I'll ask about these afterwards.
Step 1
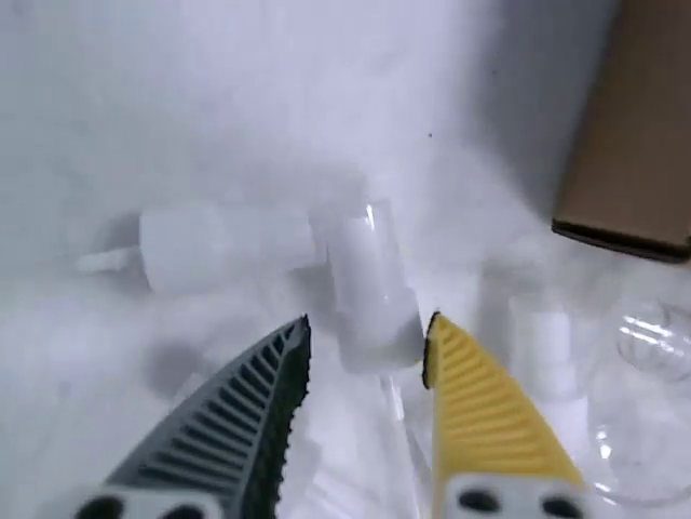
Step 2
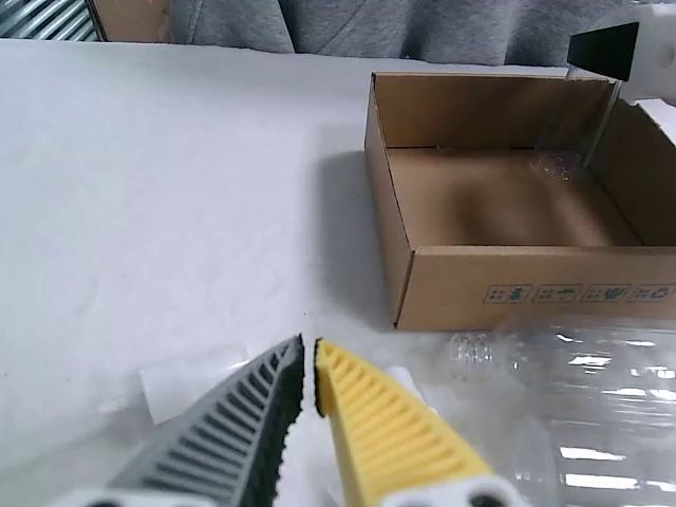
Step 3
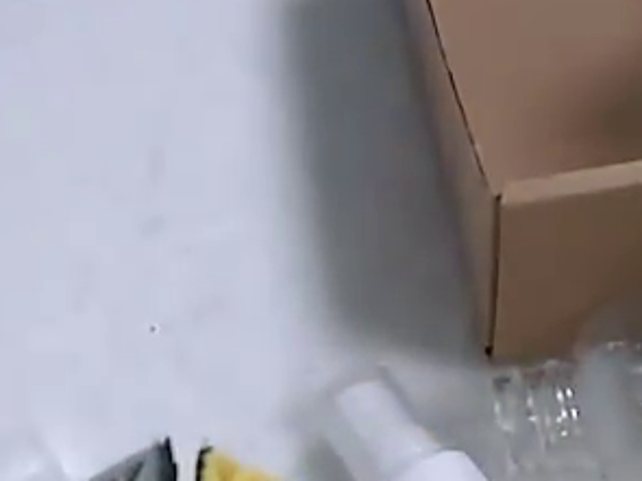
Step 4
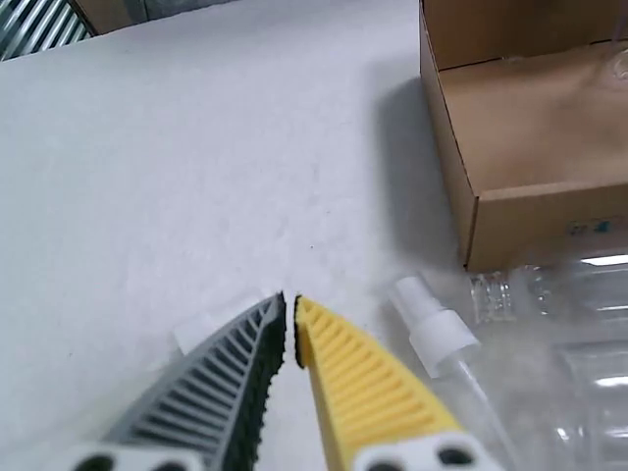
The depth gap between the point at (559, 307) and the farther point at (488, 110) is 6.9 cm.
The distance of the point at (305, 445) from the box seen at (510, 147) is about 17.0 cm.
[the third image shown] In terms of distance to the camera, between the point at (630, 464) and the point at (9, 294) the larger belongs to the point at (9, 294).
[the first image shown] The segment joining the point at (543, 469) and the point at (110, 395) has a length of 12.0 cm.
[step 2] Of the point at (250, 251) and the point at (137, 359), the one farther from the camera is the point at (250, 251).
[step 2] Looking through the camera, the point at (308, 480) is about 22.7 cm away.
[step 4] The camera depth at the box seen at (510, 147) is 22.6 cm.
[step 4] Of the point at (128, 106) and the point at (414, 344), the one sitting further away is the point at (128, 106).
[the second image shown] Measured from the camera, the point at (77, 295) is 30.4 cm away.
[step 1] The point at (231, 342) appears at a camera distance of 14.3 cm.
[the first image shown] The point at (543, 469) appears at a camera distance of 8.2 cm.
